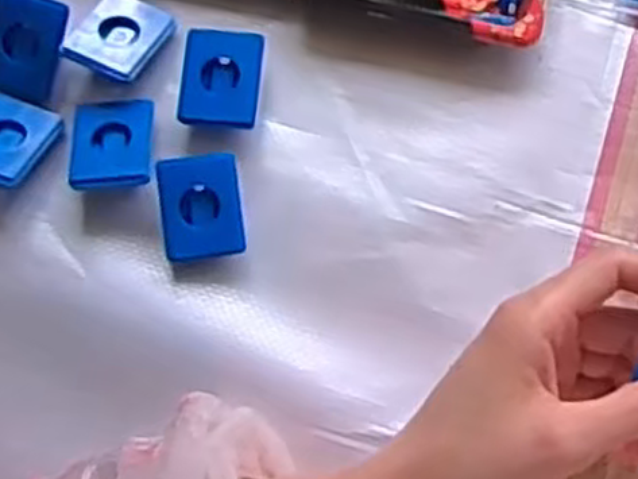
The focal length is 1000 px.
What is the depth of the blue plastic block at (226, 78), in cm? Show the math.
Edge pixels: (226, 30), (216, 126)
True size ≈ 4.3 cm
Size in the image = √((226 − 216)² + (126 − 30)²) = 97 px
Distance from the camera = focal length × true size ÷ size in the image = 1000 × 4.3 ÷ 97 = 44.3 cm
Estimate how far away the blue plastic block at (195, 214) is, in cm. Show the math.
Edge pixels: (194, 155), (207, 260)
True size ≈ 4.5 cm
Size in the image = √((207 − 194)² + (260 − 155)²) = 106 px
Distance from the camera = focal length × true size ÷ size in the image = 1000 × 4.5 ÷ 106 = 42.5 cm
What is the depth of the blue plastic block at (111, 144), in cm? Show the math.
Edge pixels: (112, 101), (112, 188)
True size ≈ 3.8 cm
Size in the image = 188 − 101 = 87 px
Distance from the camera = focal length × true size ÷ size in the image = 1000 × 3.8 ÷ 87 = 43.7 cm
